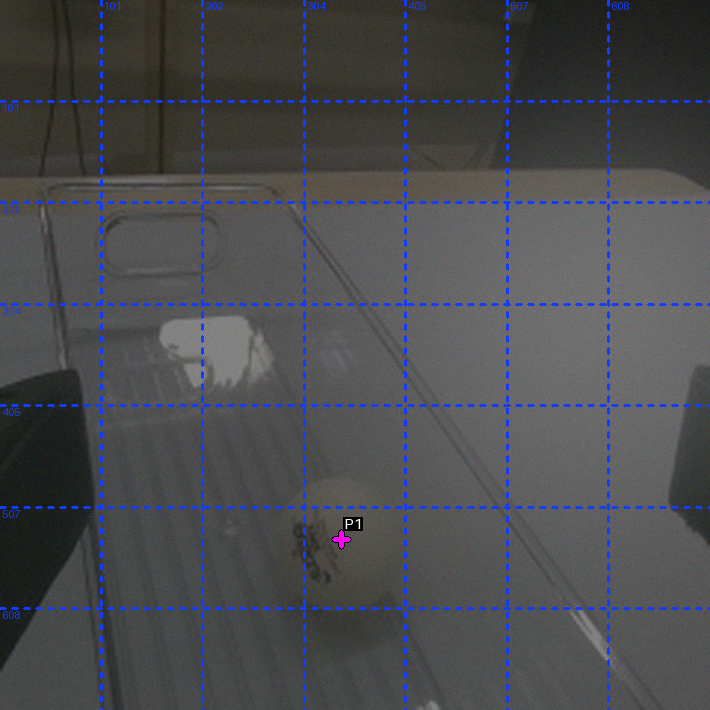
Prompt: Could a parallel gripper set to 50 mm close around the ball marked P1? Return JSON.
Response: {"result": true}

